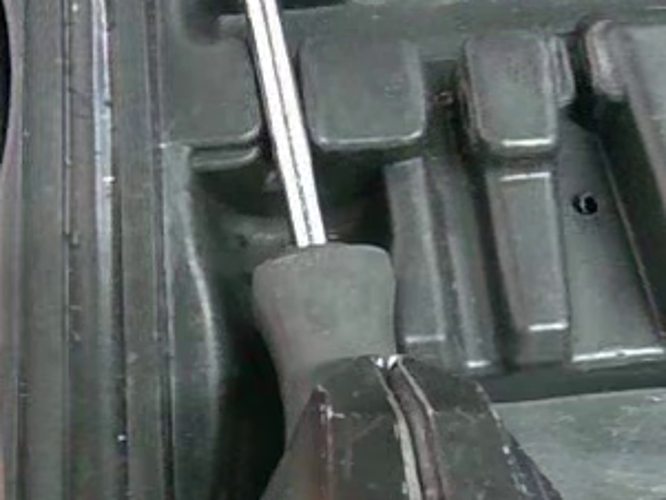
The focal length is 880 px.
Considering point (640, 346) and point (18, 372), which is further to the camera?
point (640, 346)

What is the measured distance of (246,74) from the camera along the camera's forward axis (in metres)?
0.124

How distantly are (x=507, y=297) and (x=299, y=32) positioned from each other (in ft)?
0.188

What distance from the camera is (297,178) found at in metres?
0.119

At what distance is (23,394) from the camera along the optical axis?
0.096 meters

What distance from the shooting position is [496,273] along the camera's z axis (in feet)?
0.382

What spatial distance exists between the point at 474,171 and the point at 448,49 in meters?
0.030

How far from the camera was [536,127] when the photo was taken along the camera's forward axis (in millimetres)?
120

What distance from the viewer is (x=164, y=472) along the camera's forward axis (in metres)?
0.093

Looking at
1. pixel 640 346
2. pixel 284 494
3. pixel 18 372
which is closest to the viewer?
pixel 284 494

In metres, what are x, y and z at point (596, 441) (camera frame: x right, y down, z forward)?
(0.036, 0.026, 0.117)

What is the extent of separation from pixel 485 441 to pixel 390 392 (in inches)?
0.63

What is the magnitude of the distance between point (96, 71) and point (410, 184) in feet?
0.144

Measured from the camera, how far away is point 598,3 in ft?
0.492

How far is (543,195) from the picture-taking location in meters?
0.119

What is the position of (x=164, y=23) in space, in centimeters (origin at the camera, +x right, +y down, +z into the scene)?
(-2.4, -3.2, 12.6)

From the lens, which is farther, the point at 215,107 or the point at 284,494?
the point at 215,107

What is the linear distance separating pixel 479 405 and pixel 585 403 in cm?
4.2

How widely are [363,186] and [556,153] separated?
0.086ft

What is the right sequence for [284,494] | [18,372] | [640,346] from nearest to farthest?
[284,494]
[18,372]
[640,346]

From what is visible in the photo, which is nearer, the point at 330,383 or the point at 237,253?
the point at 330,383

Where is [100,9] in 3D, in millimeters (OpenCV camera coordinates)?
(-31, -32, 120)

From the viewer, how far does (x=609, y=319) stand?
118mm
